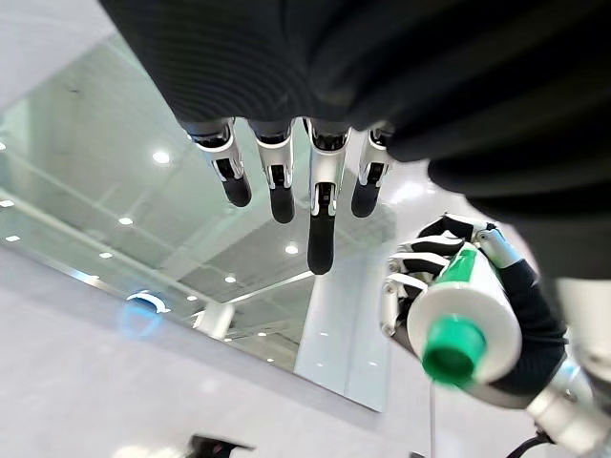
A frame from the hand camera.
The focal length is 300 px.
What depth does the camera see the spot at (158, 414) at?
0.391 metres

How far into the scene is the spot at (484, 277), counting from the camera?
0.170 metres

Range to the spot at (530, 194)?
0.068 metres

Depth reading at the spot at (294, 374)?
0.572 metres

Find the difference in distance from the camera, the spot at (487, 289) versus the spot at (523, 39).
0.113 metres

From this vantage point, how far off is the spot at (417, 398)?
0.797 metres

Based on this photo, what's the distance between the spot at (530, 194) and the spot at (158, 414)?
0.468 metres

